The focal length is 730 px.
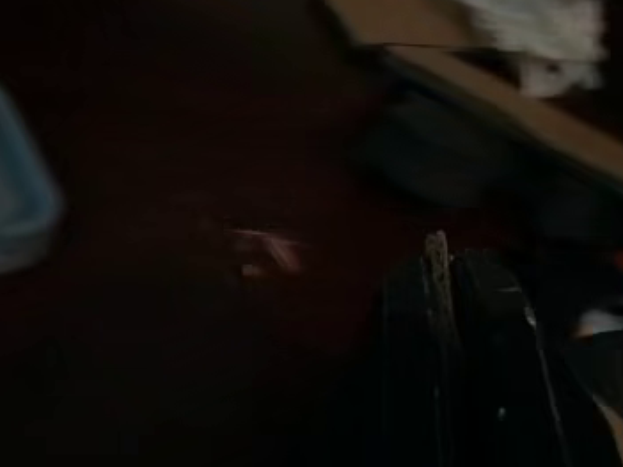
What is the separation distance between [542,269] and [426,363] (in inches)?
5.12

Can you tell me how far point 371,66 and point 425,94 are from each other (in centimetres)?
4.3

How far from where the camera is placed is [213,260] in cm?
17.6

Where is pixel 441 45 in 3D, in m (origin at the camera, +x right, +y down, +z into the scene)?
(0.050, -0.072, 0.269)

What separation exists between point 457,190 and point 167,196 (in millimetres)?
86

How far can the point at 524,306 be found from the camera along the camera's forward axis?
0.087 meters

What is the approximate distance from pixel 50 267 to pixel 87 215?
0.017 m

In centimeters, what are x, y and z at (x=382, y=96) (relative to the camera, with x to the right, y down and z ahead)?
(2.6, -5.0, 25.7)

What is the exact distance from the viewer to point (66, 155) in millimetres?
178

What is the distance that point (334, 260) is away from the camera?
194 millimetres

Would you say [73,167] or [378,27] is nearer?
[73,167]

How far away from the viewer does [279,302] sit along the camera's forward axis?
0.578 feet

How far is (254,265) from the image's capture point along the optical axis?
0.180 meters

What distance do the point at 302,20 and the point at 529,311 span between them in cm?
20.0

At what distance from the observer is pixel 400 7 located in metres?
0.282

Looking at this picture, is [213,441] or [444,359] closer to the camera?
[444,359]

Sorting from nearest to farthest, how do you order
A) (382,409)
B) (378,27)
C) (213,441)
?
1. (382,409)
2. (213,441)
3. (378,27)

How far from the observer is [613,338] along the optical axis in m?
0.188

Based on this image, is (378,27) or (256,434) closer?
(256,434)

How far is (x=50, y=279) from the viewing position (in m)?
0.155

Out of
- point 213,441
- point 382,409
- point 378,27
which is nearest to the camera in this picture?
point 382,409

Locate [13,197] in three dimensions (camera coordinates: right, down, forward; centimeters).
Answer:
(-6.5, -0.8, 16.2)

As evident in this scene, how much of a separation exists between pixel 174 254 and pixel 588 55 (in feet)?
0.697
